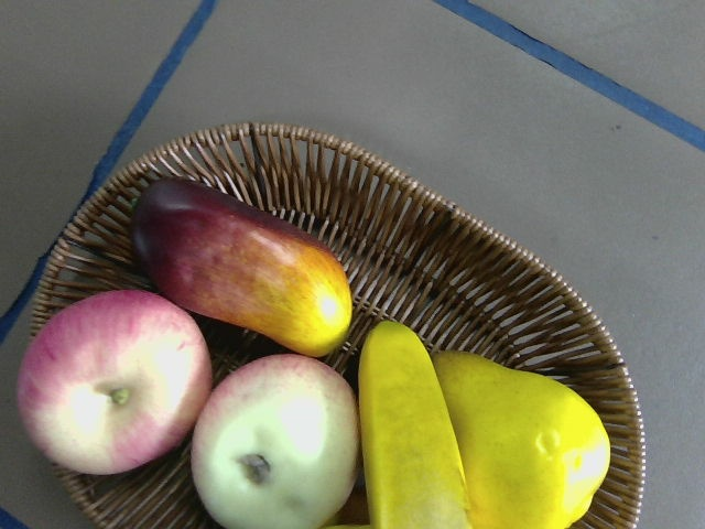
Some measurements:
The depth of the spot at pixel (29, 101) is 31.4 centimeters.
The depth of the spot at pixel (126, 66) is 30.9 centimeters.
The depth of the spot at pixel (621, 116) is 28.2 centimeters.
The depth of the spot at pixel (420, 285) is 28.0 centimeters.
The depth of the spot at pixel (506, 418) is 21.4 centimeters.
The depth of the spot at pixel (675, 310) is 27.5 centimeters.
